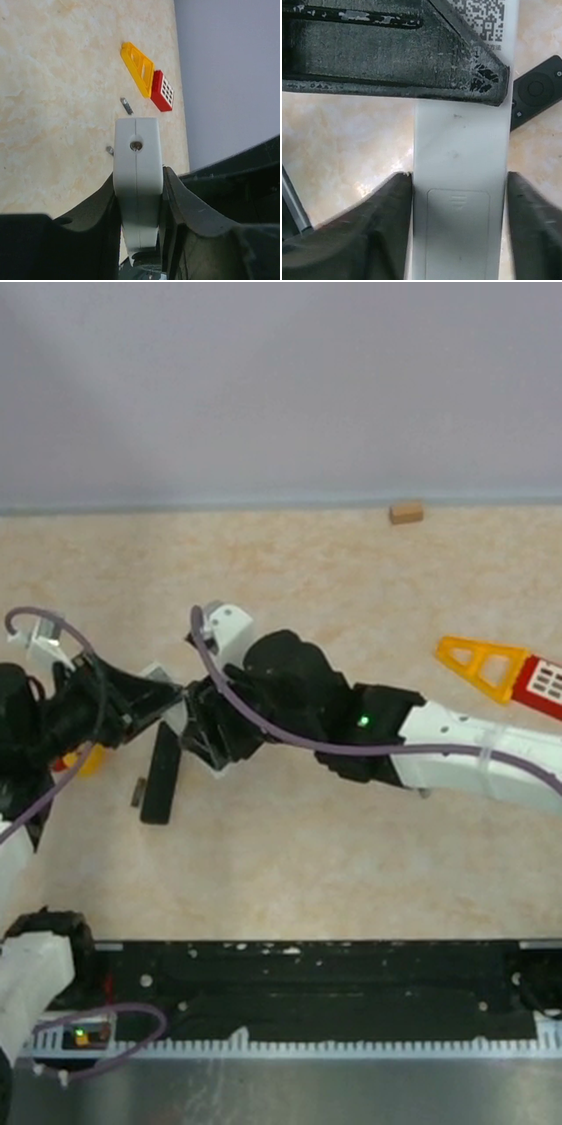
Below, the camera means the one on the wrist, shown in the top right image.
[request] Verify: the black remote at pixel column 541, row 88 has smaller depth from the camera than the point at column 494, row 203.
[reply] No.
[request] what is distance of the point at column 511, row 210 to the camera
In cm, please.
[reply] 12.8 centimetres.
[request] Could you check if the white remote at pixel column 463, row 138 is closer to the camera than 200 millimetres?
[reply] Yes.
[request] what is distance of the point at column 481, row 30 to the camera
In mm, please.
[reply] 118 millimetres.
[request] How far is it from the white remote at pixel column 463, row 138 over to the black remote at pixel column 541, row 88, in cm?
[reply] 21.0 centimetres.
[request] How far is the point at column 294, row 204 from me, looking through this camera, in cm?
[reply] 40.1 centimetres.
